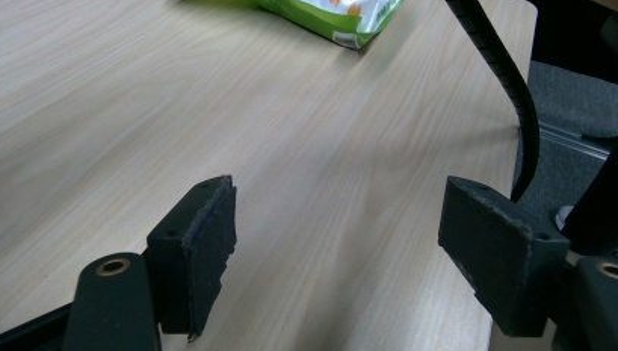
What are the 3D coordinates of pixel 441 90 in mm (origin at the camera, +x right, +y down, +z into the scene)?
(103, -66, 252)

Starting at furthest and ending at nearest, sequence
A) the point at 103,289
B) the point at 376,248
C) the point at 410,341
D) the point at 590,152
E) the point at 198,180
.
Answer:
1. the point at 590,152
2. the point at 198,180
3. the point at 376,248
4. the point at 410,341
5. the point at 103,289

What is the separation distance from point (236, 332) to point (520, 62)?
12.16 inches

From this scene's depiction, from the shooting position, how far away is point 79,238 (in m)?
0.161

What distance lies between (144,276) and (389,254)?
12.6 cm

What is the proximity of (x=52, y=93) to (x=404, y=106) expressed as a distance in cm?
24.8

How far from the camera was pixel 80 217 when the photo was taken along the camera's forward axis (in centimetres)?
16.8

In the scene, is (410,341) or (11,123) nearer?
(410,341)

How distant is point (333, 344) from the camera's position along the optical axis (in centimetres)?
13.8

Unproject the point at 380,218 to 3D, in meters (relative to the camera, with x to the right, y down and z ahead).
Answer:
(0.039, 0.023, 0.178)

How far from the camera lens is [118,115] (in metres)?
0.215

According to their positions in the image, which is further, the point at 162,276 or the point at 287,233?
the point at 287,233

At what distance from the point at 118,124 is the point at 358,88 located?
16.8 cm

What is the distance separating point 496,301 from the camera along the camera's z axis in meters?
0.077

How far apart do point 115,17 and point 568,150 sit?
4.327 ft

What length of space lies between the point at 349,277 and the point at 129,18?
29.3 cm

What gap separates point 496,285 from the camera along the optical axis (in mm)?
77

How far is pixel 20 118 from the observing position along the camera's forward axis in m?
0.208

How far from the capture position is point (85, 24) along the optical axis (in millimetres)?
280

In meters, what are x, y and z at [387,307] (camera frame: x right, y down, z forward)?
(0.036, 0.060, 0.148)

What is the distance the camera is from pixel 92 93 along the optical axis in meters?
0.227

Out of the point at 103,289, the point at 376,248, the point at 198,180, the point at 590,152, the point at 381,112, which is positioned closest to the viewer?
the point at 103,289

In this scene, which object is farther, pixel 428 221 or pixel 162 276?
pixel 428 221
